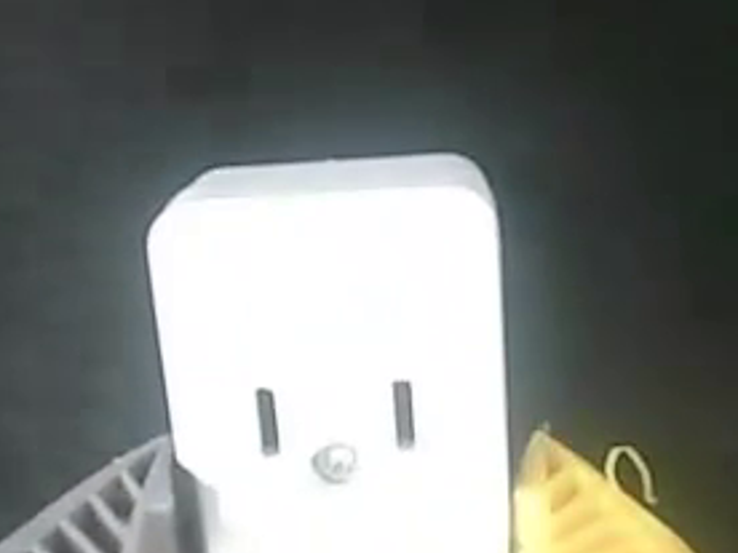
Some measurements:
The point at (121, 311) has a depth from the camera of 5 in.
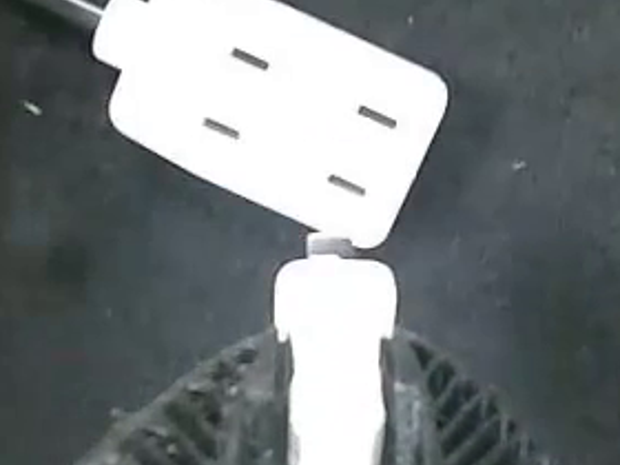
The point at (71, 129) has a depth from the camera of 7 in.
